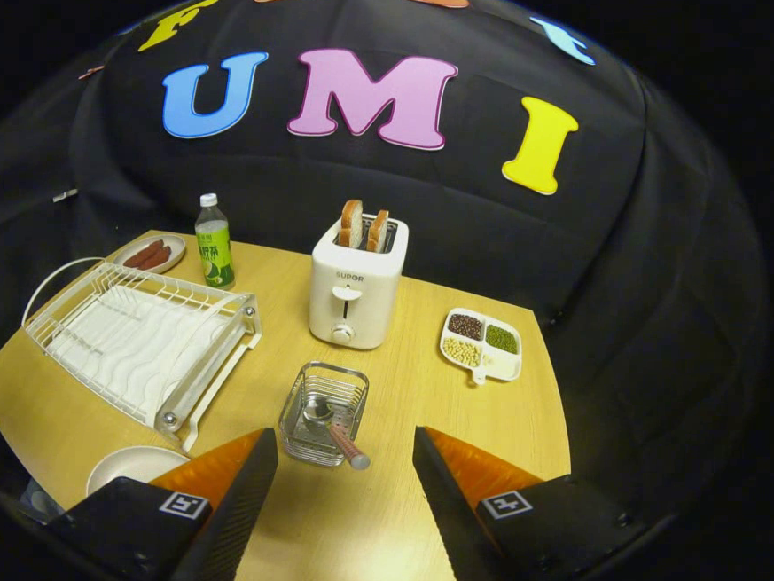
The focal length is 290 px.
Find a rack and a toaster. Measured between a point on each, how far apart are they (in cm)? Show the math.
Rack: pixel (142, 330), depth ≈ 41.5 cm
Toaster: pixel (355, 281), depth ≈ 36.2 cm
Offset in the image plane ≈ 38.1 cm
Depth offset = 41.5 - 36.2 = 5.3 cm
Total distance = sqrt(offset in the image plane^2 + depth offset^2) = sqrt(38.1^2 + 5.3^2) = 38.5 cm
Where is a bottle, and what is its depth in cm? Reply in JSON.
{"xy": [213, 231], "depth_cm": 43.5}
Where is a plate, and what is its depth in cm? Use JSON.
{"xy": [137, 463], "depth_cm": 23.6}
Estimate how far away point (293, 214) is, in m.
0.673
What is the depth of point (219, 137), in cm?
52.8
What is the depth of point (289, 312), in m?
0.504
